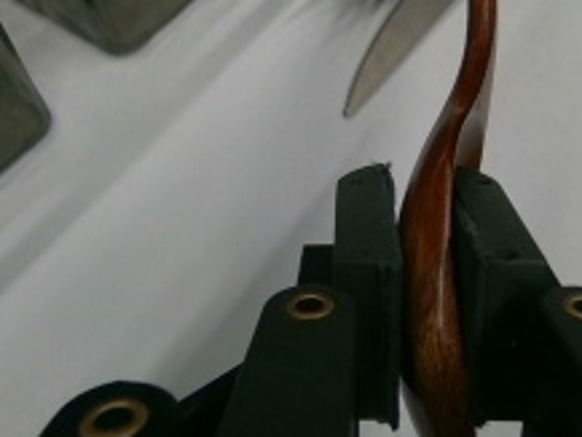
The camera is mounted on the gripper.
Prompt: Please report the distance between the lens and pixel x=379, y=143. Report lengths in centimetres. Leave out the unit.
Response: 20.1

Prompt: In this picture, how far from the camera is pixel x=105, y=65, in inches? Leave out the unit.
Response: 8.6

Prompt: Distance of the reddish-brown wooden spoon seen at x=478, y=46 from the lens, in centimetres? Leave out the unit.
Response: 11.4

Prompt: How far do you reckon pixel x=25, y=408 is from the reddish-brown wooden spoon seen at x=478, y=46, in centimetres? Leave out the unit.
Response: 14.8

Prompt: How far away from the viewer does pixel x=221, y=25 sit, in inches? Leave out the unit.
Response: 8.9

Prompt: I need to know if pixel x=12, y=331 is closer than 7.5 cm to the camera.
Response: No

